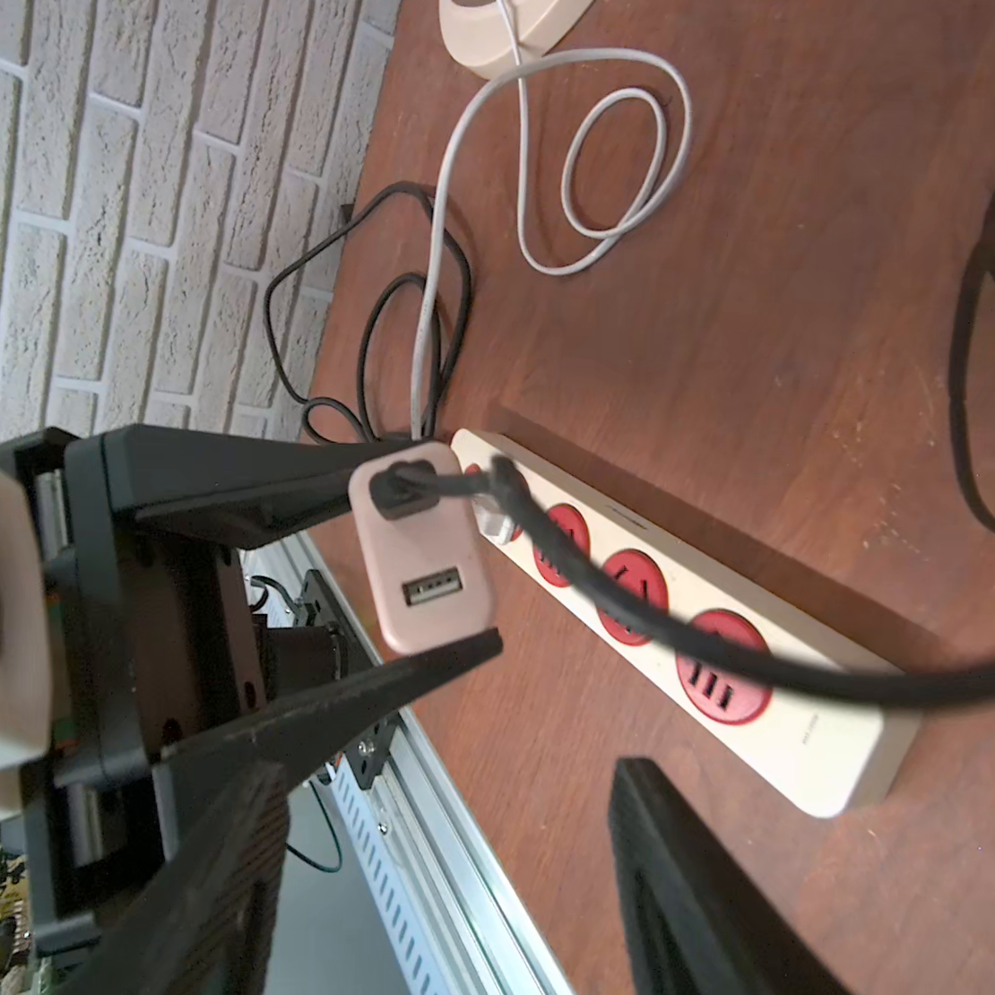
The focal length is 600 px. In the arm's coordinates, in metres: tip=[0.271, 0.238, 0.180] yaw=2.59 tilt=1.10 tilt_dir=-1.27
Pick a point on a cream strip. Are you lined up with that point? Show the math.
Cream strip: at (819, 747)
Spot straight below the gripper: (873, 694)
Error right in the image ≈ -0.016 m
Error up in the image ≈ -0.018 m
Image right, in the arm's axes = (cos(yaw), sin(yaw)) = (cos(2.59), sin(2.59)) = (-0.852, 0.524)
Image up, in the arm's axes = (-sin(yaw), cos(yaw)) = (-0.524, -0.852)
Move = error right · image right + error up · image up = -0.016 · (-0.852, 0.524) + (-0.018) · (-0.524, -0.852) = (0.023, 0.007) m
Target = tip + move = (0.271, 0.238) + (0.023, 0.007) = (0.294, 0.245) m
Distance to move = √(0.023² + 0.007²) = 0.024 m
Lined up (within 0.02 m)? 0.024 ≥ 0.02, so no
